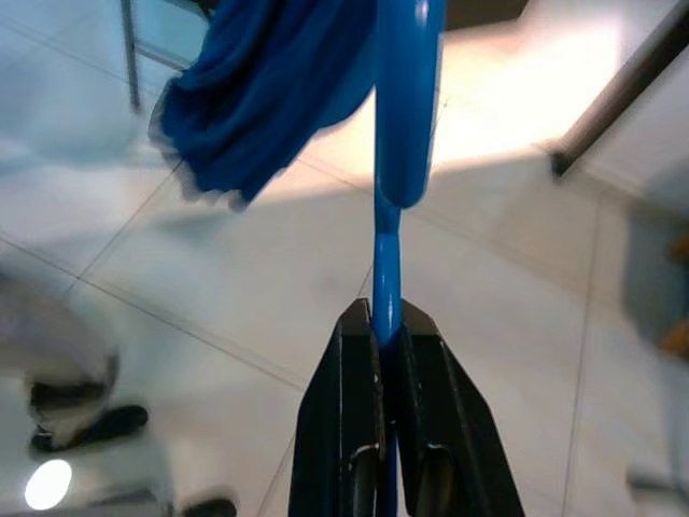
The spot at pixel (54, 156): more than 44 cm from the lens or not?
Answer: yes
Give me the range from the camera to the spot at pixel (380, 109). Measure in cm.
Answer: 7.6 cm
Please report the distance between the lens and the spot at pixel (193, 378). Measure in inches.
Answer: 33.1 in
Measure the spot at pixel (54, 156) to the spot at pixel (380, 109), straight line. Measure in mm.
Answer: 1170 mm
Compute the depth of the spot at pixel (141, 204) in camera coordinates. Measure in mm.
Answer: 981 mm
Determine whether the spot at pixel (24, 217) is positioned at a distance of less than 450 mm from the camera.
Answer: no
